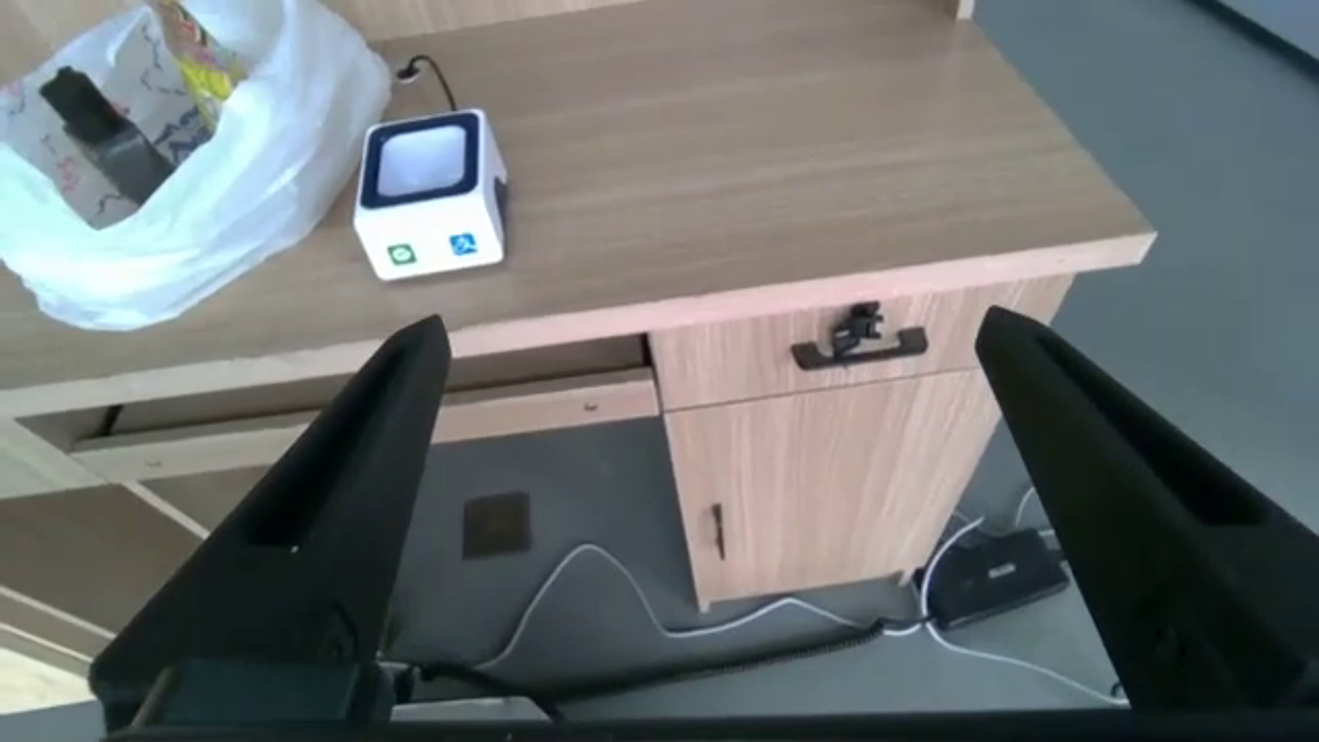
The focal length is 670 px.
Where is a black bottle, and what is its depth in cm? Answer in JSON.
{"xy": [120, 153], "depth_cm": 49.3}
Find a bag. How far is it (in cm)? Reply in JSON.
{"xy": [116, 264], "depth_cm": 44.7}
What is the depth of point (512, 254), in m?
0.513
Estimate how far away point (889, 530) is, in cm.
86.9
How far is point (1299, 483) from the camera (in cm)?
110.6
